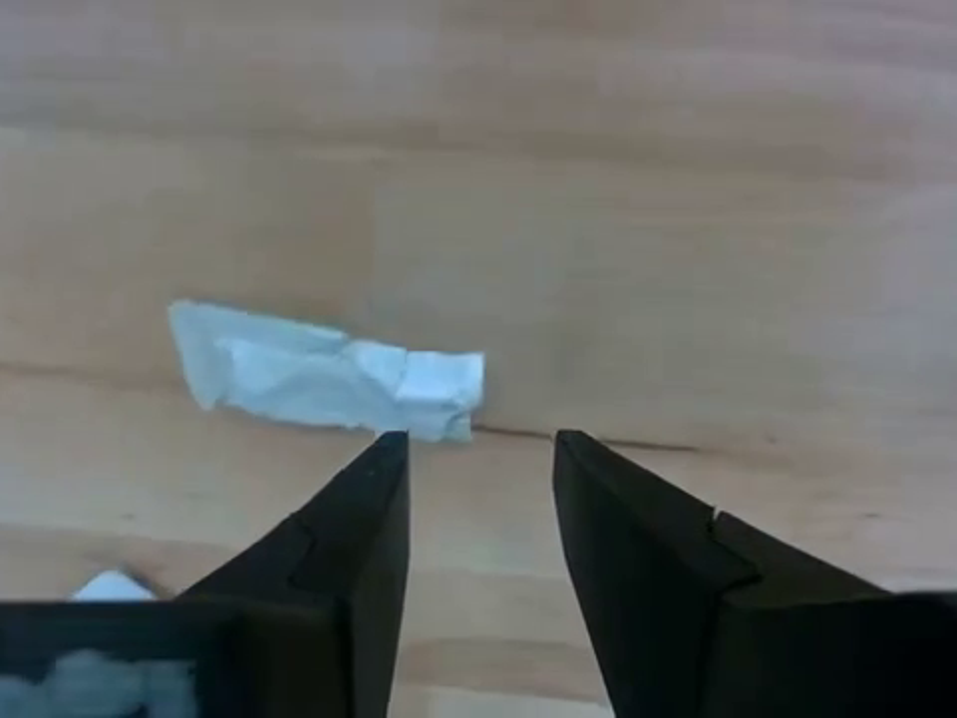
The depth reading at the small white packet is 120 mm.
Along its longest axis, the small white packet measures 58 mm.
